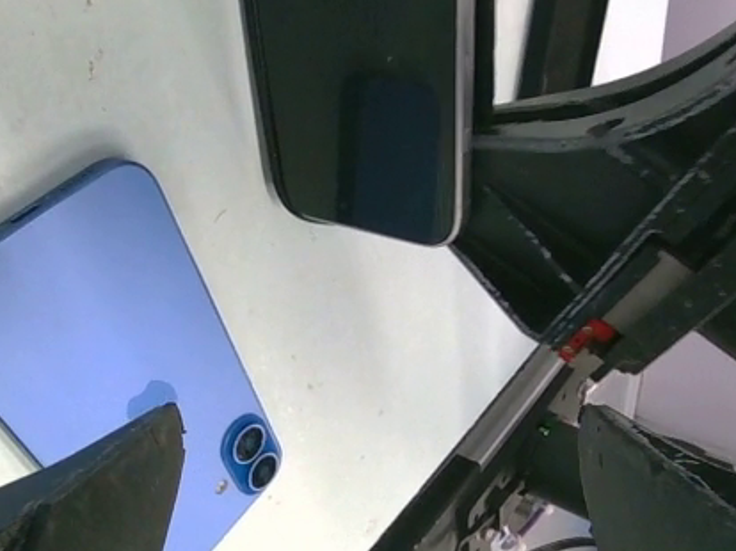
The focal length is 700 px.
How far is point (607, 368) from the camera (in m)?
0.201
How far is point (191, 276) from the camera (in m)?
0.218
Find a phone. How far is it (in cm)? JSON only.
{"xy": [73, 317], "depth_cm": 19.0}
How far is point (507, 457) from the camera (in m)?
0.495
